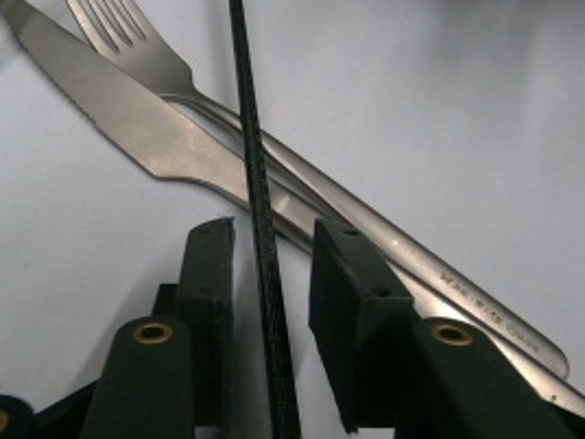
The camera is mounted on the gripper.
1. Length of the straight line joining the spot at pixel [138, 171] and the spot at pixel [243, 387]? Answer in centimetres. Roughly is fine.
Somewhere around 7 cm.
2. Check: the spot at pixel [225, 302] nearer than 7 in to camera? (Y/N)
Y
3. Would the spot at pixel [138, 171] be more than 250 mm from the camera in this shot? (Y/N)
N
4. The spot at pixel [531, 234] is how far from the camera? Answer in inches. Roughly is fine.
It's roughly 6 in from the lens.
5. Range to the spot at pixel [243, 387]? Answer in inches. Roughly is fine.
I'd say 4 in.
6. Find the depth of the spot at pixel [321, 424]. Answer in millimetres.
Depth: 104 mm.
